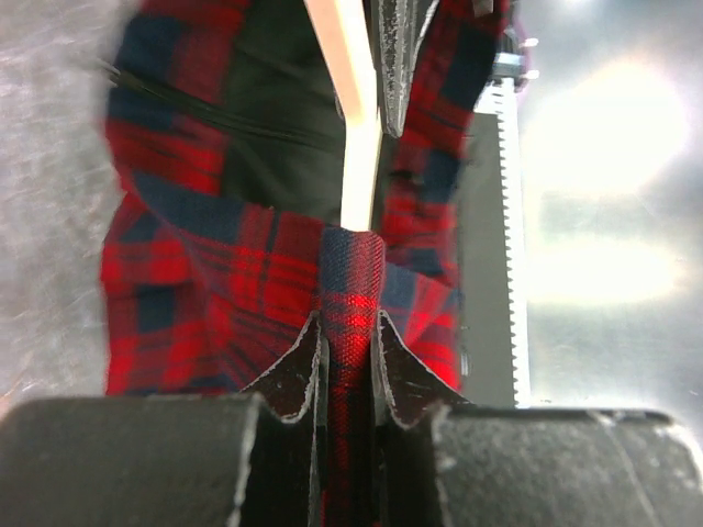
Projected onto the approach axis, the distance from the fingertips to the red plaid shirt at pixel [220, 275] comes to 1.5 cm.
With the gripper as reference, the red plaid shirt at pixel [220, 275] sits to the left.
